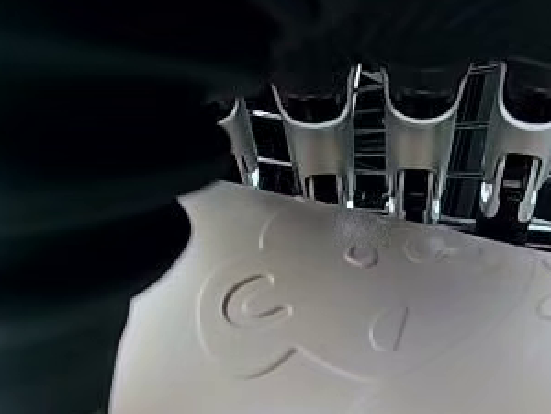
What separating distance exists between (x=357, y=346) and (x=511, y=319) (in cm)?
3.0

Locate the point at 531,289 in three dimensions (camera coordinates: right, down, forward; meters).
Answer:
(0.051, 0.016, 0.107)

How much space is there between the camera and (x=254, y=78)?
0.219 feet

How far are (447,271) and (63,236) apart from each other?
81mm

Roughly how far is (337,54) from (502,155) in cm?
6.1

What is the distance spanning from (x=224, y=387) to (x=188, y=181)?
54mm

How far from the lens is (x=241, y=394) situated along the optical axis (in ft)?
0.34

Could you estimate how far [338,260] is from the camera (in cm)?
11.8

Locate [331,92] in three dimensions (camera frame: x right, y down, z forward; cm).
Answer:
(1.1, -2.1, 11.3)

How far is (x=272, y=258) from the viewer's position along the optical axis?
120 millimetres

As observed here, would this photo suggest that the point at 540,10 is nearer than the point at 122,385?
Yes

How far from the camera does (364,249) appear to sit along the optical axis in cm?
11.9

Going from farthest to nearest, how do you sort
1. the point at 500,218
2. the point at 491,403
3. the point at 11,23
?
1. the point at 500,218
2. the point at 491,403
3. the point at 11,23

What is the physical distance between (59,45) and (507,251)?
9.4 cm

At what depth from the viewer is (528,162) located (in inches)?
5.02

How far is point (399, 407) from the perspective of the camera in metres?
0.10

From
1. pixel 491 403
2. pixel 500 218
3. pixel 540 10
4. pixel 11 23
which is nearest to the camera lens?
pixel 11 23

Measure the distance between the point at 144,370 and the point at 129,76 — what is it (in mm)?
68

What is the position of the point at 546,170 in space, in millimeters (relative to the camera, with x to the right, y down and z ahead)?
(64, -9, 132)

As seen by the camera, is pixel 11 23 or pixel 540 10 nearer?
pixel 11 23

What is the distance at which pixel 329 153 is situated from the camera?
0.14m

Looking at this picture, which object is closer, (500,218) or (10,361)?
(10,361)

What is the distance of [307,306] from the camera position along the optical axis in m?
0.11
